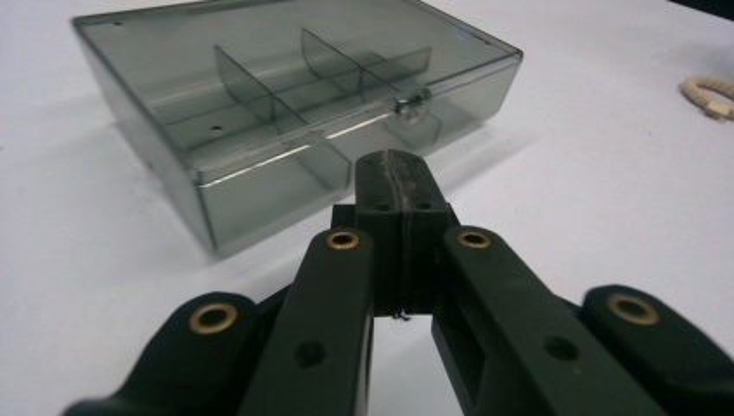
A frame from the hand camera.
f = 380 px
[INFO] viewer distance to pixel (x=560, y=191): 20.4 centimeters
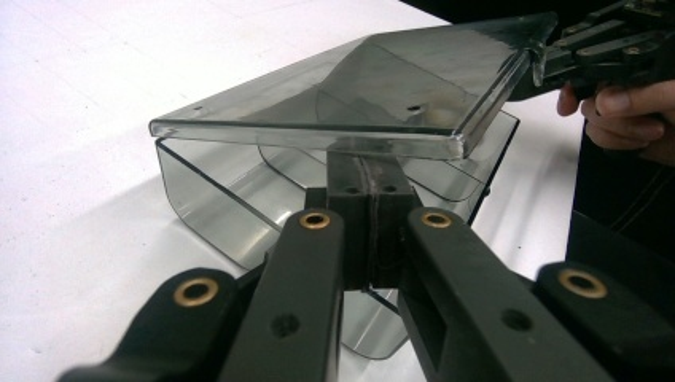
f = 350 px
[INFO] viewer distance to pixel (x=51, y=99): 20.5 centimeters
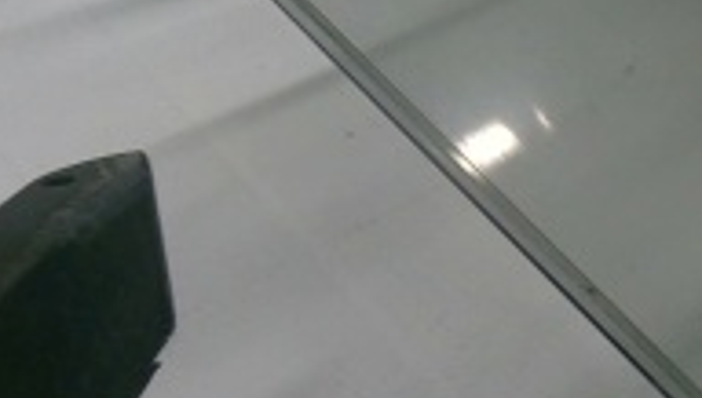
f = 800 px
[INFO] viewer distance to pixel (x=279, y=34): 17.3 centimeters
